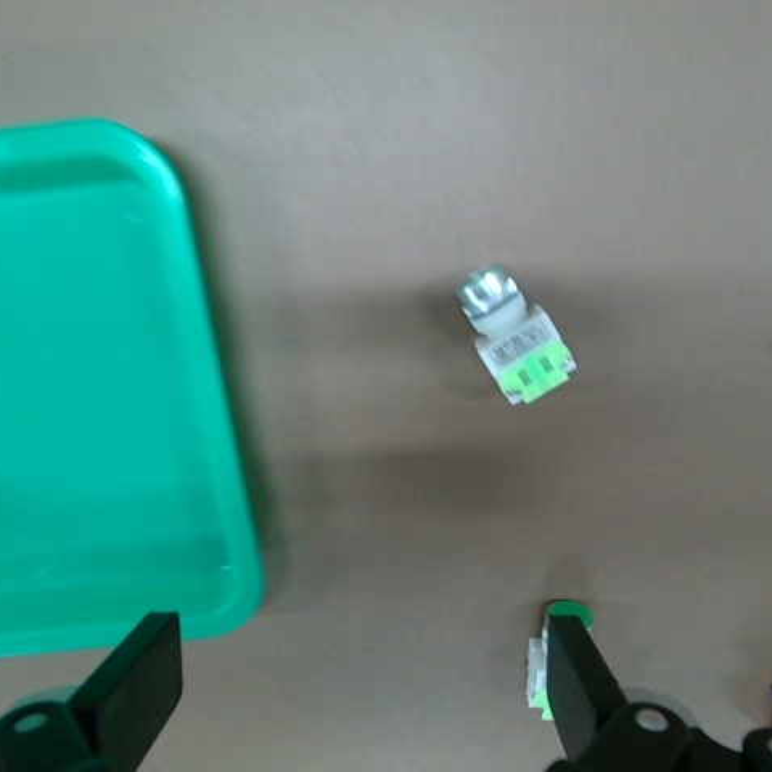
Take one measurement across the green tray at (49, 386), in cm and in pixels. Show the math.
Physical size ≈ 26.6 cm
Edge pixels: (28, 126), (78, 648)
Apparent size = sqrt((78 - 28)^2 + (648 - 126)^2) = 524 px
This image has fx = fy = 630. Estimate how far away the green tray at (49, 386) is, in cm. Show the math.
Depth = focal length * physical size / apparent size = 630 * 26.6 / 524 = 32.0 cm
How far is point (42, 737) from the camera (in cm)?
10.0
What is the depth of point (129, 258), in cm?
30.9
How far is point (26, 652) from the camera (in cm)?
34.1
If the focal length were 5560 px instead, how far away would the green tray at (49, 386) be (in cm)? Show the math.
Depth = focal length * physical size / apparent size = 5560 * 26.6 / 524 = 282.2 cm
